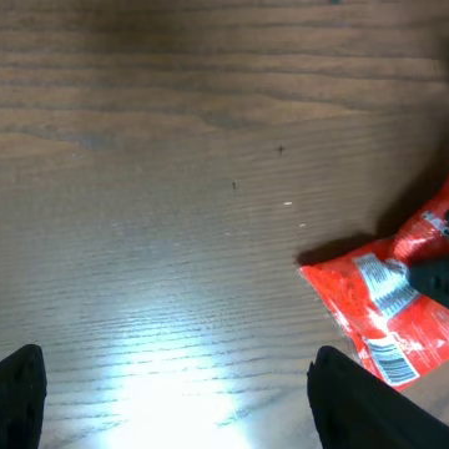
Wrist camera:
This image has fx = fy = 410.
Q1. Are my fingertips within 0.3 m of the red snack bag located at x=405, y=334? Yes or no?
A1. yes

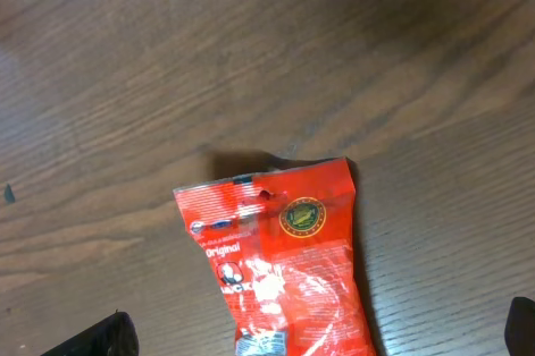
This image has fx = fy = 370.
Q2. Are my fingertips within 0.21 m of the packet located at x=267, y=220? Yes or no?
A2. yes

